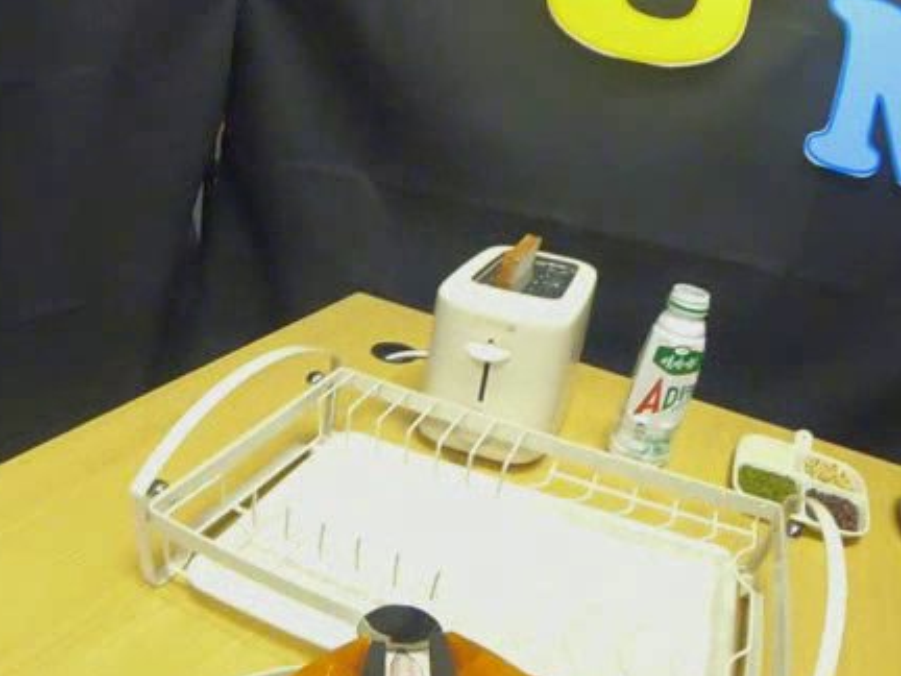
If the goal is to get the white dish rack at <601, 564> farther from the photo's vertical midline, should I tap its right or left side?
A: left
B: right

A

In a selfie-style mirrored version of this photo, is the bottle at <666, 366> on the left side?
A: yes
B: no

A

Shifting the bottle at <666, 366> which way, left or right in the camera view, would widen the horizontal gap between it and the white toaster?
A: right
B: left

A

